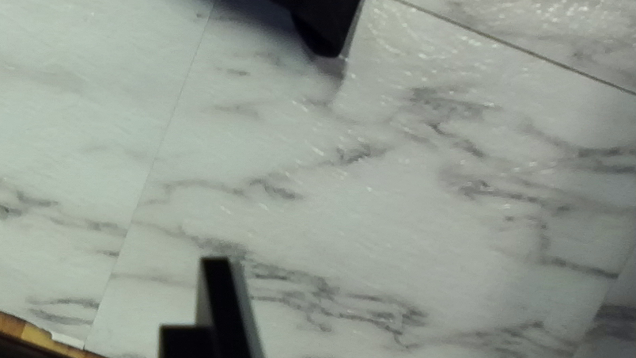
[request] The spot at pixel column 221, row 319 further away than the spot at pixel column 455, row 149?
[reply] No
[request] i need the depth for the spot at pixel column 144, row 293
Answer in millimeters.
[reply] 540 mm
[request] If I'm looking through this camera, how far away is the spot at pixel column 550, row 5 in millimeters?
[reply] 555 mm
